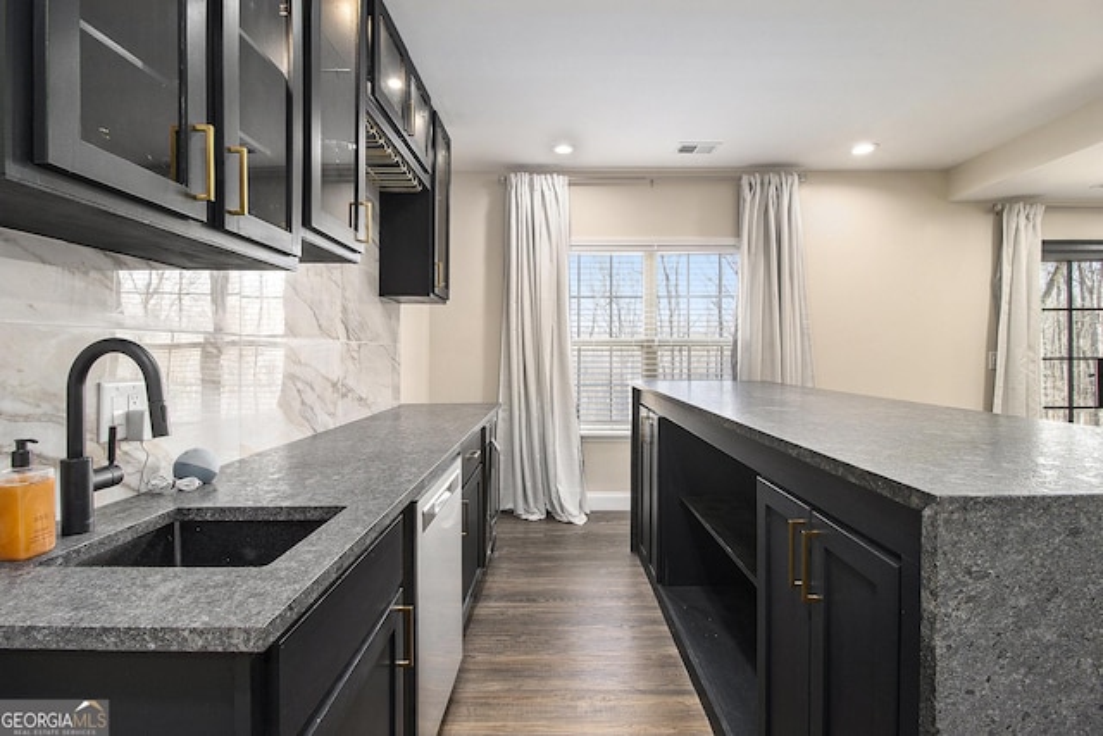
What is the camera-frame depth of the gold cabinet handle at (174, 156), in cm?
97.1
